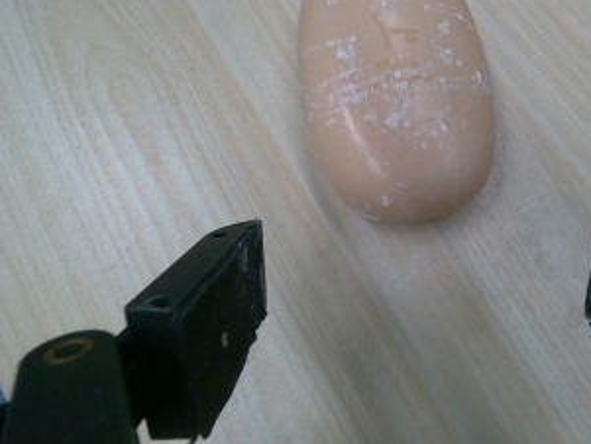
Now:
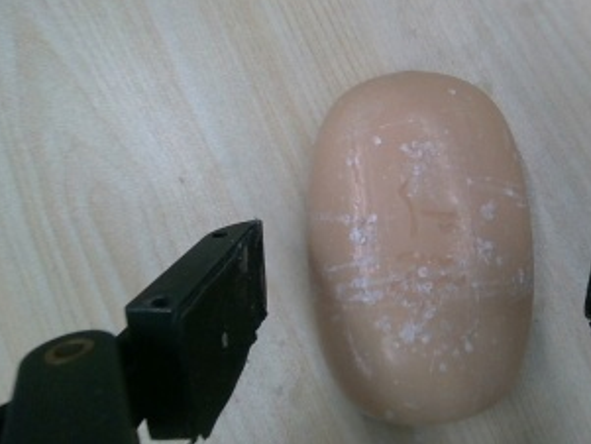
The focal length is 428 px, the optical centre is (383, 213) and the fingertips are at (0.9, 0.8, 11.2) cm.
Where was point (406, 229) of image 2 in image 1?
[381, 43]
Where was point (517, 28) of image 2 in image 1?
out of view
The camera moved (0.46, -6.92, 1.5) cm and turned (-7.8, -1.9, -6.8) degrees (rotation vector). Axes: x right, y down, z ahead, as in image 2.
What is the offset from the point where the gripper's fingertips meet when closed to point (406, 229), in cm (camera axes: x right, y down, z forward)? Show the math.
Same point in image 1: (381, 43)
Lens distortion: small
Without the rotation = (381, 43) rotated by (7.8, 1.9, 6.8) degrees = (421, -27)
Parallax in y = -27 - 229 = -256 px
Pixels from centre = -27 - 213 = -240 px
Depth = (focal length * move down - pixels from centre * move ahead) / parallax = (428 * (-6.92) - (-240) * 1.5) / (-256) = (-2961.76 - (-360)) / (-256) = -2601.76 / (-256) = 10.2 cm
Right of the camera = (x - centre x) * depth / focal length = (406 - 383) * 10.2 / 428 = 0.5 cm
Down from the camera = (y - centre y) * depth / focal length = (229 - 213) * 10.2 / 428 = 0.4 cm
From the fingertips = (right, down, depth) - fingertips = (0.5, 0.4, 10.2) - (0.9, 0.8, 11.2) = (-0.4, -0.4, -1.0) cm
Would the fingertips close on that exact spot? yes
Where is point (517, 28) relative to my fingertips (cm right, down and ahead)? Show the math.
Same point in image 1: out of view, so can't triangulate
Estimated depth ~ 13.2 cm
Right of the camera = (x - centre x) * depth / focal length = (517 - 383) * 13.2 / 428 = 4.1 cm
Down from the camera = (y - centre y) * depth / focal length = (28 - 213) * 13.2 / 428 = -5.7 cm
From the fingertips = (right, down, depth) - fingertips = (4.1, -5.7, 13.2) - (0.9, 0.8, 11.2) = (3.2, -6.5, 2.0) cm
Would the fingertips close on that exact spot? no
